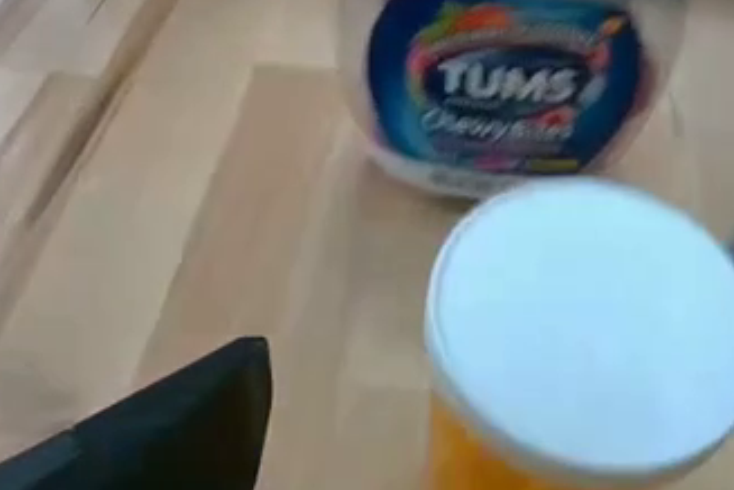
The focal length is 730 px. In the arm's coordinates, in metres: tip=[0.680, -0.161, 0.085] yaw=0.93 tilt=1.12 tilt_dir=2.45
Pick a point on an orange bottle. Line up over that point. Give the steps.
Orange bottle: pixel (580, 383)
Where the gripper would land: (506, 369)
Error right in the picture: about 0.006 m
Error up in the picture: about -0.012 m
Picture right, in the arm's axes = (cos(yaw), sin(yaw)) = (cos(0.93), sin(0.93)) = (0.598, 0.802)
Picture up, in the arm's axes = (-sin(yaw), cos(yaw)) = (-0.802, 0.598)
Move = error right * picture right + error up * picture up = 0.006 * (0.598, 0.802) + (-0.012) * (-0.802, 0.598) = (0.013, -0.002) m
Goal = tip + move = (0.680, -0.161) + (0.013, -0.002) = (0.693, -0.163) m
Distance to move = sqrt(0.013^2 + (-0.002)^2) = 0.013 m
Lined up before moving (within 0.02 m)? 0.013 < 0.02, so yes
